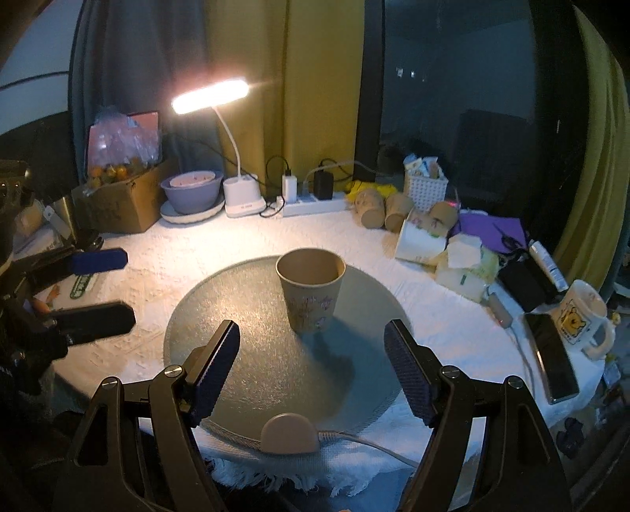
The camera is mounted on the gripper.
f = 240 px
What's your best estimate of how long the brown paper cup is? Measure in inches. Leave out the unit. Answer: 3.4
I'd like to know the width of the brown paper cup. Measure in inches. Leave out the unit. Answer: 2.5
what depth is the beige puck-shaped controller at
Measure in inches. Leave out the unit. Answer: 6.7
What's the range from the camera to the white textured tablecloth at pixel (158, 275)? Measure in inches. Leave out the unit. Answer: 14.1
